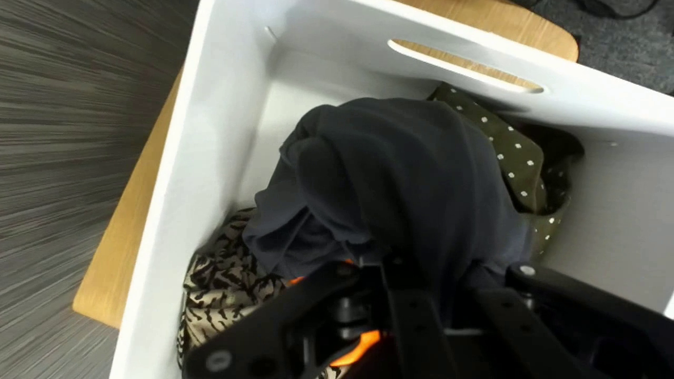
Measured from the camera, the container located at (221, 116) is 25.4 centimetres away.
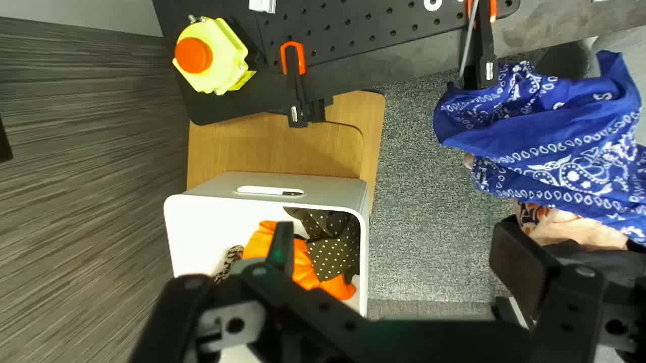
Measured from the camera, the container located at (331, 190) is 52.9 centimetres away.
